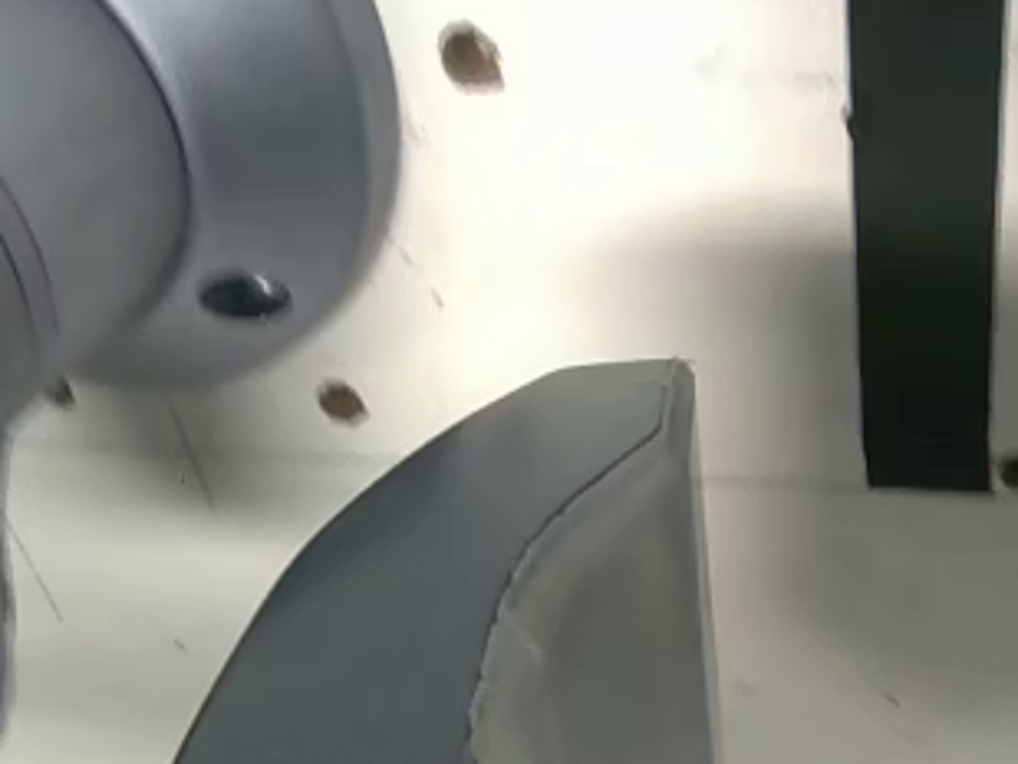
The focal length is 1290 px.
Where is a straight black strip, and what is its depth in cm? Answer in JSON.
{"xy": [930, 67], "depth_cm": 16.6}
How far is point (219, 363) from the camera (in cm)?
20.8
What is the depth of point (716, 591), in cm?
23.4
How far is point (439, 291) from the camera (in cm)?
20.5
